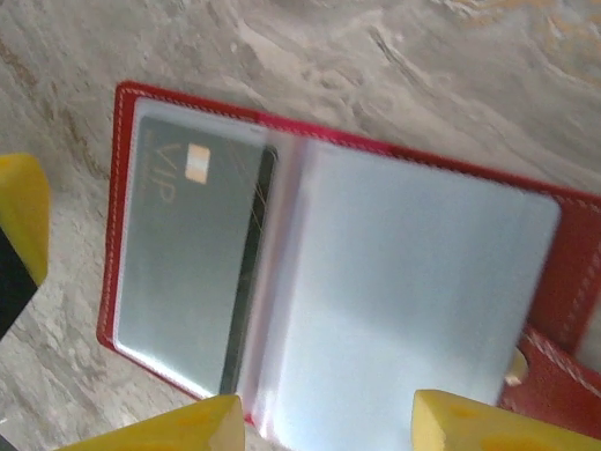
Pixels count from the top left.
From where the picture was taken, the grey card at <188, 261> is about 152 mm away.
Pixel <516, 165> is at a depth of 109 mm.
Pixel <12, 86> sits 200 mm from the camera.
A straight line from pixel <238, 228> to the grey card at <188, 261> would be 24 mm long.
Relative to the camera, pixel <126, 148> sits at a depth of 163 mm.
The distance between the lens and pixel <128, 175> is 162 mm.
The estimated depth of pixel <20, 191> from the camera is 133 mm.
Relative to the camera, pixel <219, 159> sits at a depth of 141 mm.
